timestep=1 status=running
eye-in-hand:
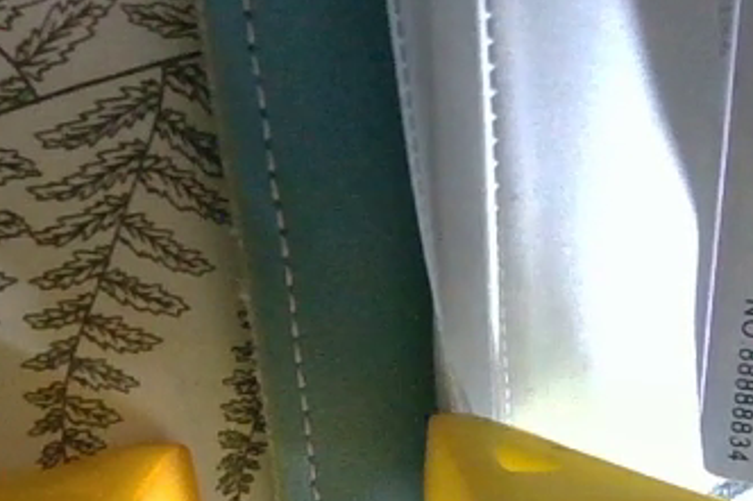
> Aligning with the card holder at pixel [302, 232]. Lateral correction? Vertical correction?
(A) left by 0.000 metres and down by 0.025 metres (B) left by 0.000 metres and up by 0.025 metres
(B) left by 0.000 metres and up by 0.025 metres
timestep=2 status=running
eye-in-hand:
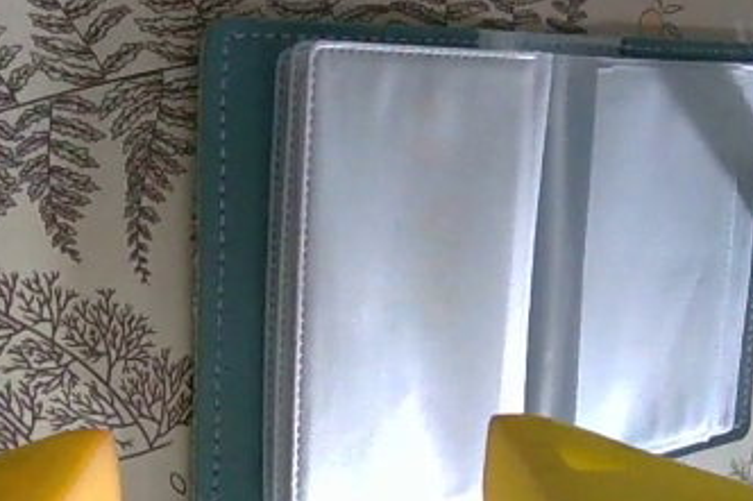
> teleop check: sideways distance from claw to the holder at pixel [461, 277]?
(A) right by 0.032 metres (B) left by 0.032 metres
(A) right by 0.032 metres
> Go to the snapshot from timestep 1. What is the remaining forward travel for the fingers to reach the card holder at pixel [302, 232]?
0.006 metres
